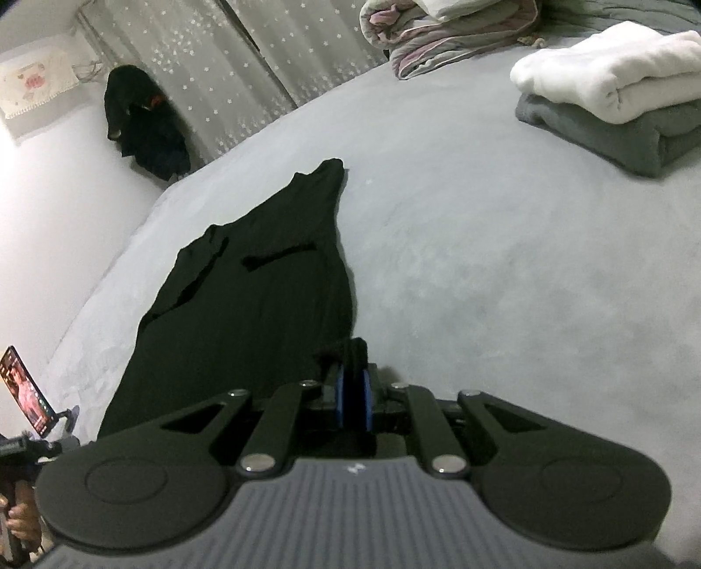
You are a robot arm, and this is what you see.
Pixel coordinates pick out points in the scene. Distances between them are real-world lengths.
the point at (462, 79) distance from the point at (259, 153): 62 centimeters
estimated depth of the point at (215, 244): 47 centimeters
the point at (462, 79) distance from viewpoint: 50 centimeters
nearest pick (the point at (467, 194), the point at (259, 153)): the point at (467, 194)
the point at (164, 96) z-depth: 192 centimeters
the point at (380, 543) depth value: 4 centimeters
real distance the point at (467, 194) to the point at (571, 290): 13 centimeters
